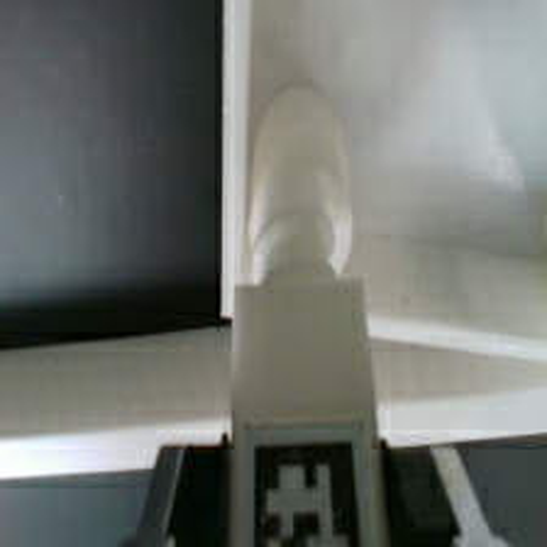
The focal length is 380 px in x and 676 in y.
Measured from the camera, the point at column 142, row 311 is 186 mm away.
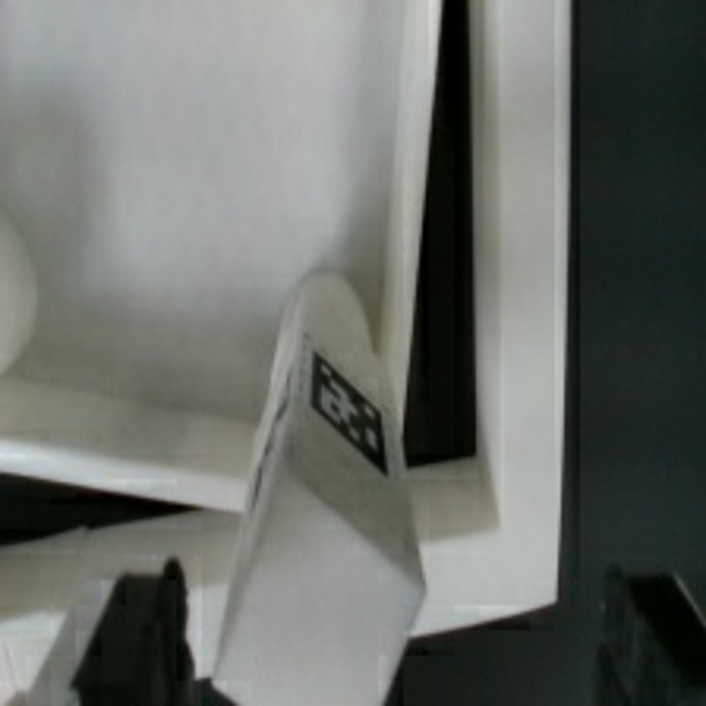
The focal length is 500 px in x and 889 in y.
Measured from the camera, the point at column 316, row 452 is 99 mm away.
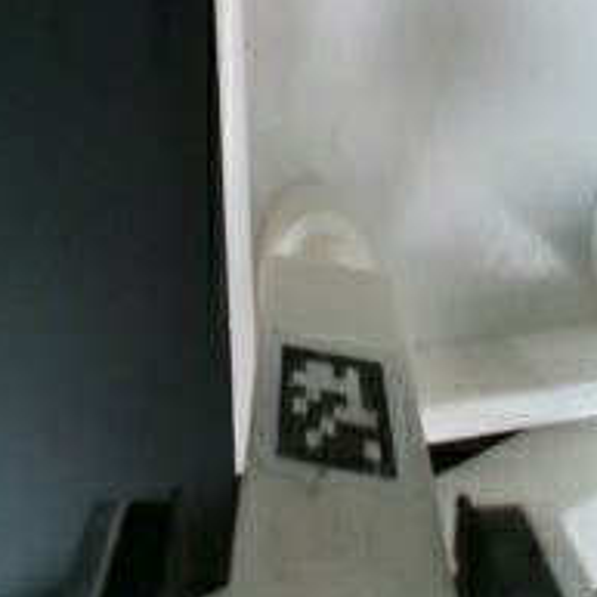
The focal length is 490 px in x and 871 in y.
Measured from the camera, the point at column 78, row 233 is 155 mm away.
